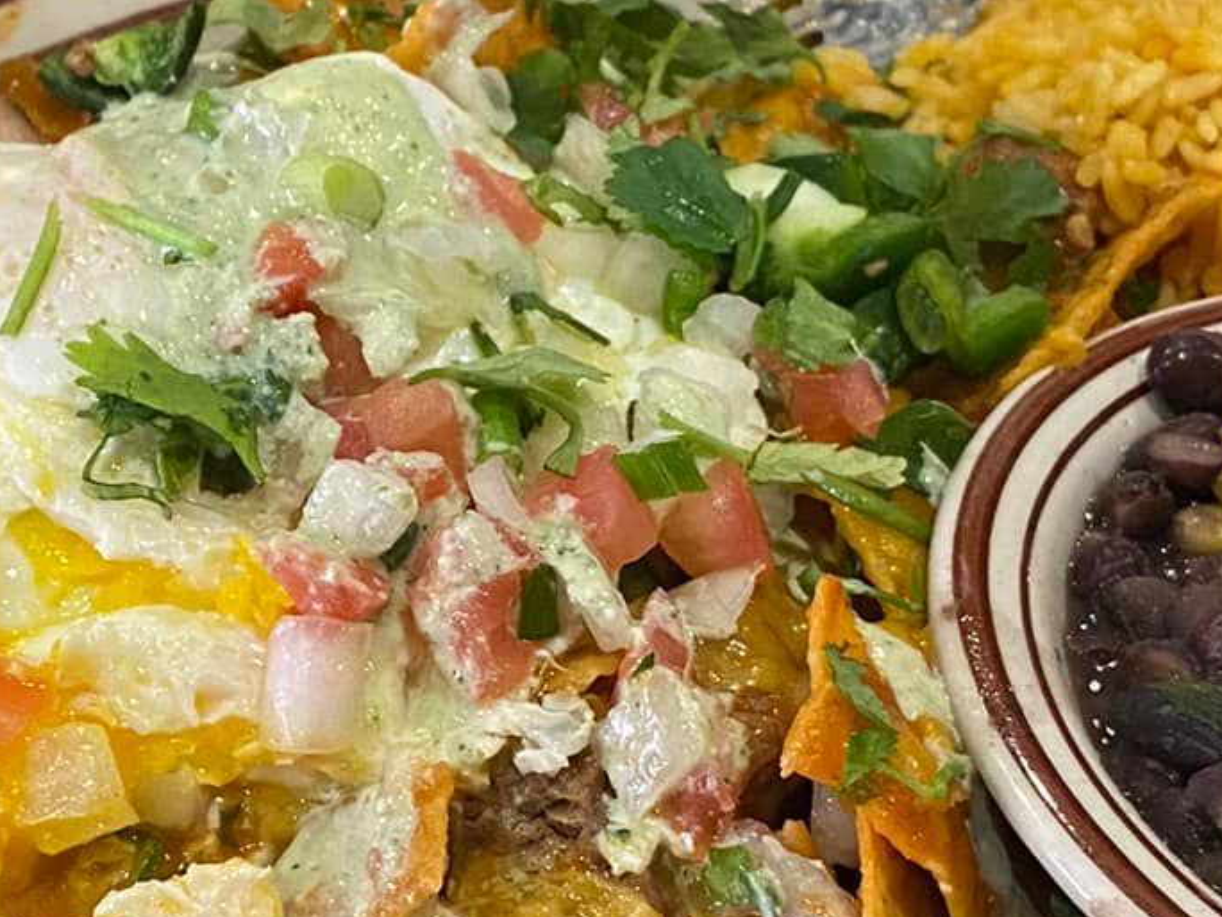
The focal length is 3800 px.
depth from camera for the cilantro leaf at (168,420)
Round it.

That's 42 centimetres.

